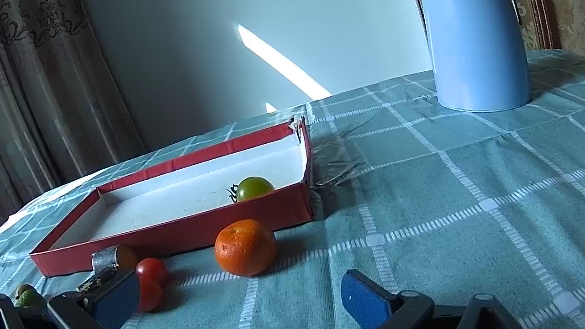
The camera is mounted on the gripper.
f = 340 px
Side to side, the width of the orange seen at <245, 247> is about 4.4 cm.
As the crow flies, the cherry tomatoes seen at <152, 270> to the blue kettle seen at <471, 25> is 43.3 cm.
